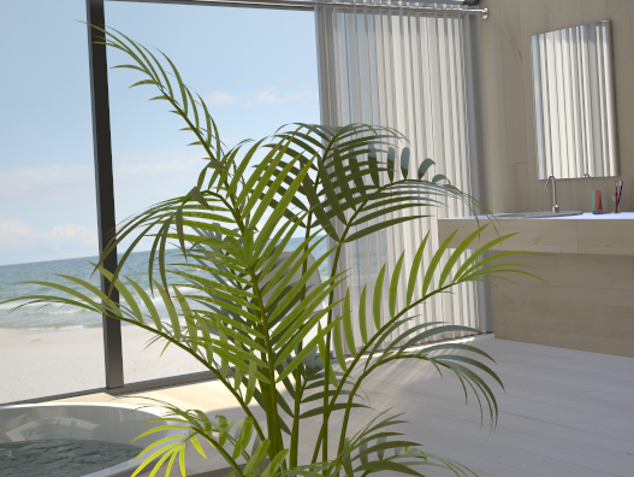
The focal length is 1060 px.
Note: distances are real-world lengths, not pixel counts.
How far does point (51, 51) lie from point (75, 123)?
1.09 m

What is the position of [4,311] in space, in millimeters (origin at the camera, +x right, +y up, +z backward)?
(-4360, -1001, -15492)

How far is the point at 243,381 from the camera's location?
2.14 m

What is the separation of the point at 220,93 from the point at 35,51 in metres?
2.72

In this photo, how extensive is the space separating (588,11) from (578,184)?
1.00m

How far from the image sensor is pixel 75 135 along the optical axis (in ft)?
51.7

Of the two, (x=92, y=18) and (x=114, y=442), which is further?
(x=92, y=18)

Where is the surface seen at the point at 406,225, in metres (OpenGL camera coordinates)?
(0.54, 0.08, -6.42)

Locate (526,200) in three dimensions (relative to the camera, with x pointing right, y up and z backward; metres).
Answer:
(1.29, 0.23, -6.49)

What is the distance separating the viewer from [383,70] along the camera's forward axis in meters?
6.28

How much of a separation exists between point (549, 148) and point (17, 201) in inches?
426

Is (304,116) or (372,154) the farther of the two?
(304,116)

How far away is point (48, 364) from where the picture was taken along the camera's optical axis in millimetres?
15748

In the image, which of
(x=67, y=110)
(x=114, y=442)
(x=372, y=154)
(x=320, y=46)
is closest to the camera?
(x=372, y=154)

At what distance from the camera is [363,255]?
627cm

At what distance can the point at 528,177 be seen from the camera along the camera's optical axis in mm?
6454

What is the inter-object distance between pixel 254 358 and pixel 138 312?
0.71ft

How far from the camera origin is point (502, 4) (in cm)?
653

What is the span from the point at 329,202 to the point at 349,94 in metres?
4.26

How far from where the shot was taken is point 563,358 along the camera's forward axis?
579 cm

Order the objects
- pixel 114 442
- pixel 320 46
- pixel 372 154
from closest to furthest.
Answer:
pixel 372 154
pixel 114 442
pixel 320 46

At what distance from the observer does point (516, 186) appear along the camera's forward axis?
258 inches

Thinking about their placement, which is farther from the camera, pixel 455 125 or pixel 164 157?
pixel 164 157
